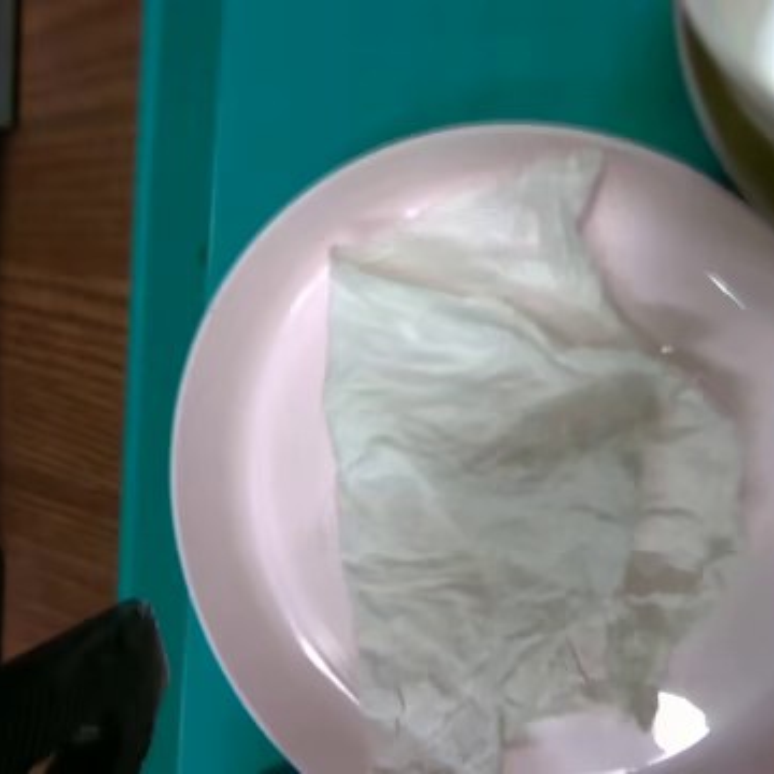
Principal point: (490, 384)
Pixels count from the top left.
Question: Where does the white tissue lie, in m, relative to the point between the gripper's closed fingertips? Use camera axes x right, y down, z forward.
Answer: 0.011, -0.018, 0.073

